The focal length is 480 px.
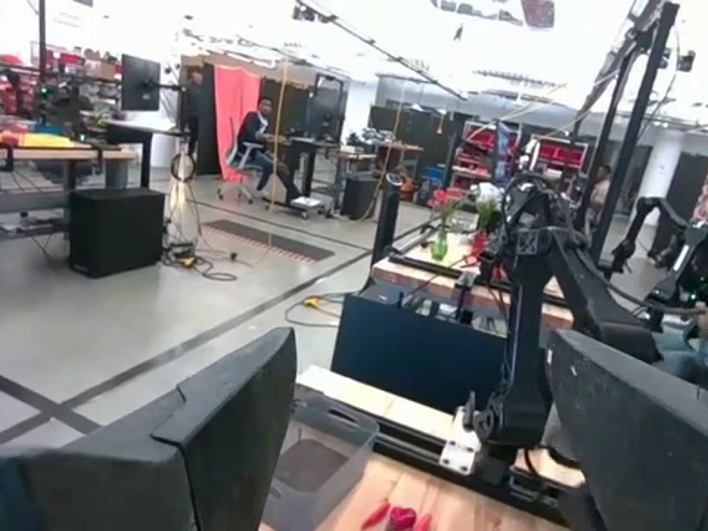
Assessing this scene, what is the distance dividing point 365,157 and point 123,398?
12.663ft

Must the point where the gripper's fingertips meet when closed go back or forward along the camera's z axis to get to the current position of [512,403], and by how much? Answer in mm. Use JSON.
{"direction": "forward", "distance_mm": 581}

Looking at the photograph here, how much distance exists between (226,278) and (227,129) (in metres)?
2.028

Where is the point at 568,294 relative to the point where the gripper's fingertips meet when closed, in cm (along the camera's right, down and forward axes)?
(24.7, 1.5, 46.2)

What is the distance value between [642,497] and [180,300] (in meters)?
3.521

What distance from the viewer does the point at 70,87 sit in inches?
143.29

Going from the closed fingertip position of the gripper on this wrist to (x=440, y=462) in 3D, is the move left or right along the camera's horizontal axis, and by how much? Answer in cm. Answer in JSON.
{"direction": "right", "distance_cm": 12.2}

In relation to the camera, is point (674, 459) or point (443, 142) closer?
point (674, 459)

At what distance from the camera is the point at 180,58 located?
5.084m

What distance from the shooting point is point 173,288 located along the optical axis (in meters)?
3.535

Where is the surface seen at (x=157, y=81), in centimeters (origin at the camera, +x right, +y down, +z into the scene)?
(-156.1, -146.2, 389.2)

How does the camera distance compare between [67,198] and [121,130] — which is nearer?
[67,198]

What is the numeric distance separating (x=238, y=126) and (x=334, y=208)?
1.512m

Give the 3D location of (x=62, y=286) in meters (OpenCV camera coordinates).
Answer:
(-1.925, 0.142, 3.264)

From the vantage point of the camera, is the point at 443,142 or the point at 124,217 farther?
the point at 443,142

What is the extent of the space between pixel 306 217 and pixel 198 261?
219.5cm

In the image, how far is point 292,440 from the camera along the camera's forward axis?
79.0cm

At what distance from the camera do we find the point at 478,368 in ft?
5.679

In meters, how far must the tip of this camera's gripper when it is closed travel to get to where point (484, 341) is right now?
1.682

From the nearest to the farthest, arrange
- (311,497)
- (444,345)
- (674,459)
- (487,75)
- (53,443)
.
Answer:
(674,459), (311,497), (444,345), (53,443), (487,75)

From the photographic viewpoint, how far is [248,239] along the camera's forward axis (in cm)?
499.4

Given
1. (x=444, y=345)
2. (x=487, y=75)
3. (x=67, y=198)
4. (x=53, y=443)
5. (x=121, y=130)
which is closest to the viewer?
(x=444, y=345)

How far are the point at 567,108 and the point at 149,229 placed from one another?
4.202m

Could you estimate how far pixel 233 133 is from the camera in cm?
519.2

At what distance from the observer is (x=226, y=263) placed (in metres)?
4.217

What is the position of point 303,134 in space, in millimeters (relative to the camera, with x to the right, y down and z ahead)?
(-573, -1492, 5515)

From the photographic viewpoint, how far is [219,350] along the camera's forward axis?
280.8 centimetres
